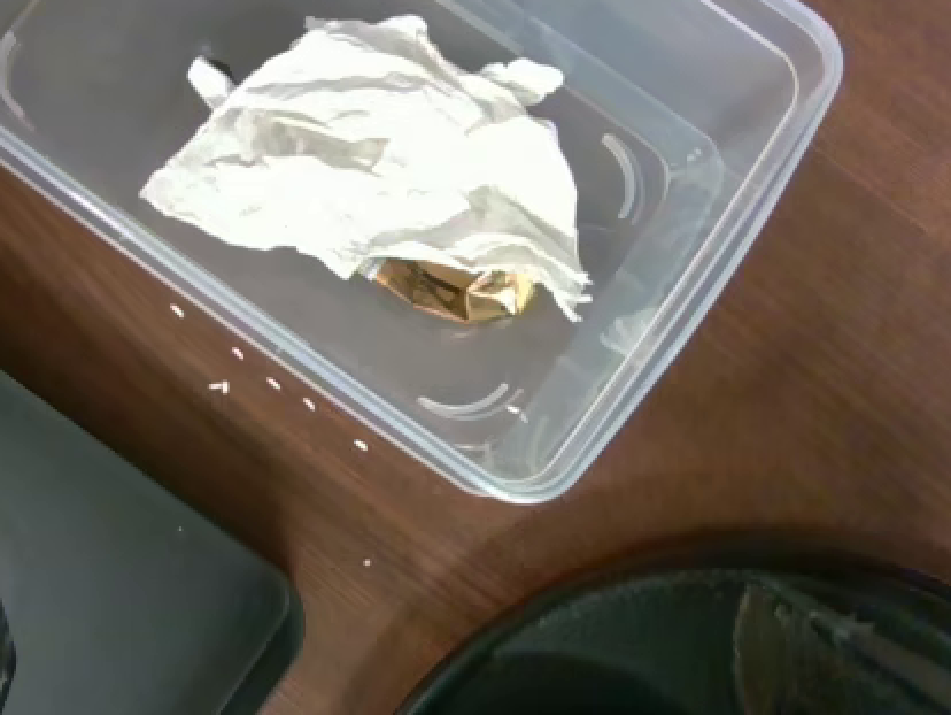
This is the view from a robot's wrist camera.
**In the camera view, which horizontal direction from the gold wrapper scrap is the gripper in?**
Left.

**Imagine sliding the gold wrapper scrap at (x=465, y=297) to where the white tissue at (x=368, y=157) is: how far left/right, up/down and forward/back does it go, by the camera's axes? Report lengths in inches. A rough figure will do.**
Left by 2 inches, up by 2 inches, back by 0 inches.

